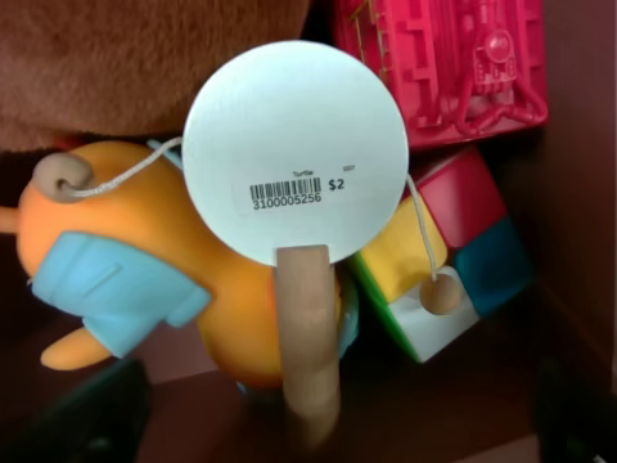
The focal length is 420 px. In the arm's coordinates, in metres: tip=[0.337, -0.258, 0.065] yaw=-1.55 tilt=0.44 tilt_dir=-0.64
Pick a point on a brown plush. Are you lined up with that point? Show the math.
Brown plush: pixel (53, 70)
Spot straight below the gripper: (327, 364)
Gap right in the picture ≈ -0.055 m
Gap up in the picture ≈ 0.066 m
Picture right, in the arm's axes = (cos(yaw), sin(yaw)) = (cos(-1.55), sin(-1.55)) = (0.021, -1.000)
Picture up, in the arm's axes = (-sin(yaw), cos(yaw)) = (1.000, 0.021)
Move = gap right · picture right + gap up · picture up = -0.055 · (0.021, -1.000) + 0.066 · (1.000, 0.021) = (0.065, 0.056) m
Target = tip + move = (0.337, -0.258) + (0.065, 0.056) = (0.402, -0.202) m
Length of the move = √(0.065² + 0.056²) = 0.086 m
Lined up (within 0.02 m)? 0.086 ≥ 0.02, so no
